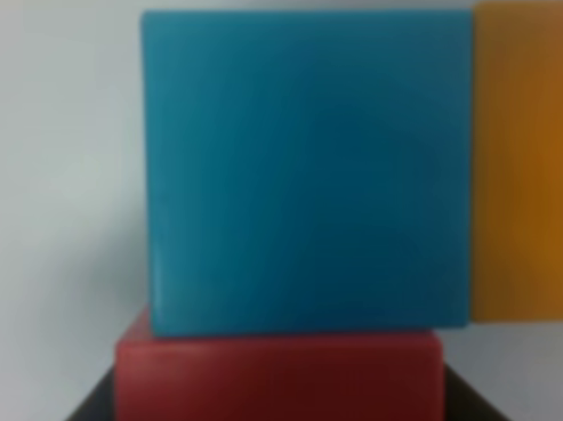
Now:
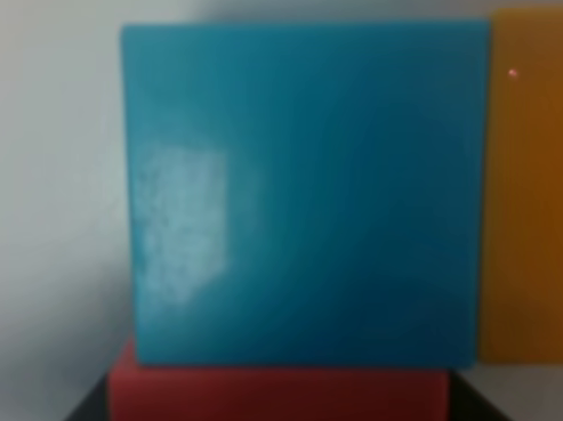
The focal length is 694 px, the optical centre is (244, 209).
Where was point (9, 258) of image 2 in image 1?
[122, 147]
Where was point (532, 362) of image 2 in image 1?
on the gripper
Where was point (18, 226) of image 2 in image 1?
[133, 128]
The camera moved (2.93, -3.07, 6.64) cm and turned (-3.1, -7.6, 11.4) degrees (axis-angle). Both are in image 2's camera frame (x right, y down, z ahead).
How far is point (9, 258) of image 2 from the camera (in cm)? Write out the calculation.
Match in image 1: (122, 147)
Lens distortion: small
Corrected for the turn = (122, 147) rotated by (3.1, 7.6, -11.4) degrees = (201, 126)
Parallax in x = 201 - 9 = 192 px
Pixels from centre = 201 - 244 = -43 px
Depth = (focal length · move right - pixels from centre · move ahead) / parallax = (694 · 2.93 - (-43) · 6.64) / 192 = (2033.42 - (-285.52)) / 192 = 2318.94 / 192 = 12.1 cm
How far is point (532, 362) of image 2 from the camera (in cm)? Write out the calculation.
Match in image 1: it moves with the camera, so can't triangulate
Estimated depth ≈ 11.0 cm
